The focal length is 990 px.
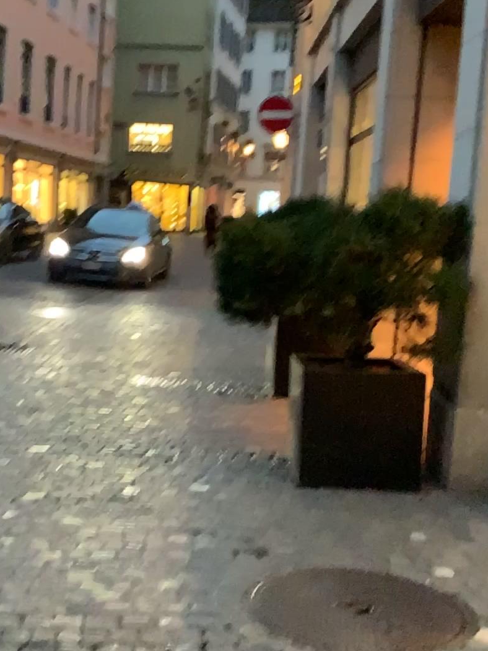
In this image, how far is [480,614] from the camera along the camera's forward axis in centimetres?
343

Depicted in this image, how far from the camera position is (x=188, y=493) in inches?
187

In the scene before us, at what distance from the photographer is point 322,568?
380 centimetres

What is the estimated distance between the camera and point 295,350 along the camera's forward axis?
16.0 feet

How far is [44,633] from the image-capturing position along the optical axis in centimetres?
304

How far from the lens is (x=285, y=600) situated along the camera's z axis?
3.43 m

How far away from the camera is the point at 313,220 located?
4836mm

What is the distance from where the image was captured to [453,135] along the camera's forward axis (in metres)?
4.85

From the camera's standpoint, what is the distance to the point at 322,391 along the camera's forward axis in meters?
4.83
